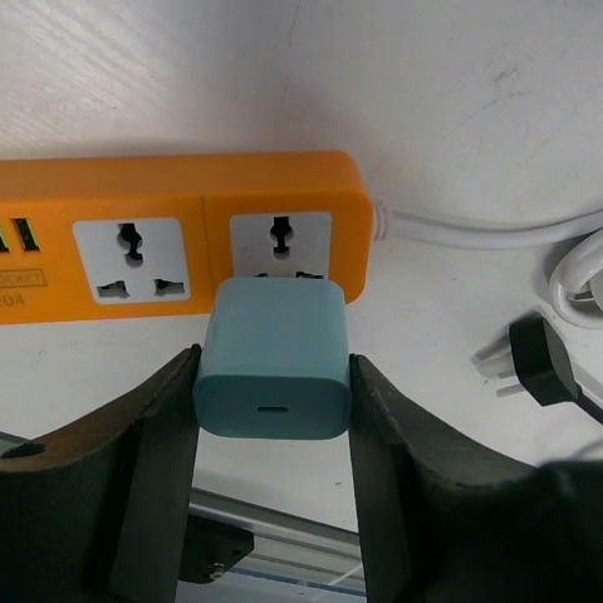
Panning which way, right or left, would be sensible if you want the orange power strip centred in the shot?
left

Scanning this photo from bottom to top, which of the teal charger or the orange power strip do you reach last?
the orange power strip

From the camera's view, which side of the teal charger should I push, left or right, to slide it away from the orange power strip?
left

